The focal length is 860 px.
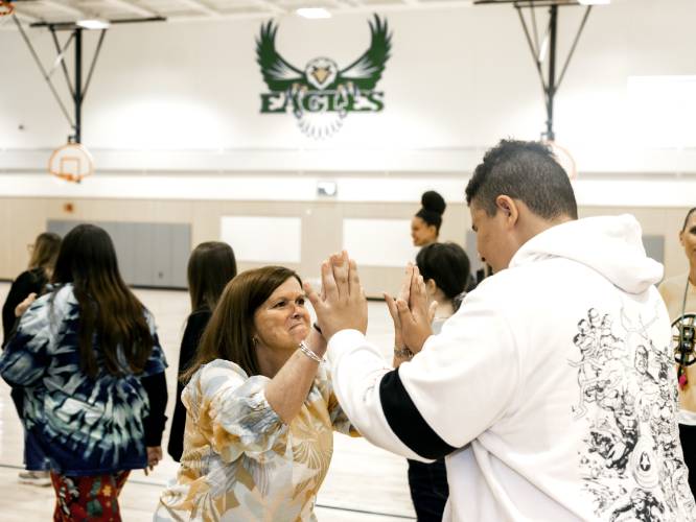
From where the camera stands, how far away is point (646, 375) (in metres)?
1.78

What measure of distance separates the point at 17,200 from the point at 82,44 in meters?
4.54

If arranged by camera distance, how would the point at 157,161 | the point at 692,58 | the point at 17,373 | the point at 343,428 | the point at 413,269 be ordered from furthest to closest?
the point at 157,161 > the point at 692,58 > the point at 17,373 > the point at 343,428 > the point at 413,269

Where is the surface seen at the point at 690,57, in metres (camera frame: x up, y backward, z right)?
(3.93, -16.66, 6.62)

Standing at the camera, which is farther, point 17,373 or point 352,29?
point 352,29

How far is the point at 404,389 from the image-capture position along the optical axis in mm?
1713

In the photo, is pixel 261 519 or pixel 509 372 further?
pixel 261 519

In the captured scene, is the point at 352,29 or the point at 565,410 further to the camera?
the point at 352,29

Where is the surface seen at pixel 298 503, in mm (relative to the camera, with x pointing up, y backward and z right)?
(-701, -2484, -143)

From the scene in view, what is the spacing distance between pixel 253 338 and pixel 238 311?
96mm

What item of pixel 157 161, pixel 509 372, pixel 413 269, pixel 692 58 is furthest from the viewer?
pixel 157 161

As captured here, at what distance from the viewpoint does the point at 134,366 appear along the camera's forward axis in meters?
3.92

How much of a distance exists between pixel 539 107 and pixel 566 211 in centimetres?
1645

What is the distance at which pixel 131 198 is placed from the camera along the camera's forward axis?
21.3 metres

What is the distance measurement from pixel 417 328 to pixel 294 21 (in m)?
18.3

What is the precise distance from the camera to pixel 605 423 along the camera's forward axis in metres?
1.70

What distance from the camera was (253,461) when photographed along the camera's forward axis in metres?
2.45

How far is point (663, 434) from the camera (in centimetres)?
179

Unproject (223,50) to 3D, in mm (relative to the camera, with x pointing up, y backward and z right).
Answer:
(4920, -20109, -2918)

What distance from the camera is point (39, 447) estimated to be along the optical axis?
3781mm

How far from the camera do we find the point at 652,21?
55.3 ft

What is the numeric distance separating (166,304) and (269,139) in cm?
462

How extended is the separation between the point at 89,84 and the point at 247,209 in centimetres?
504
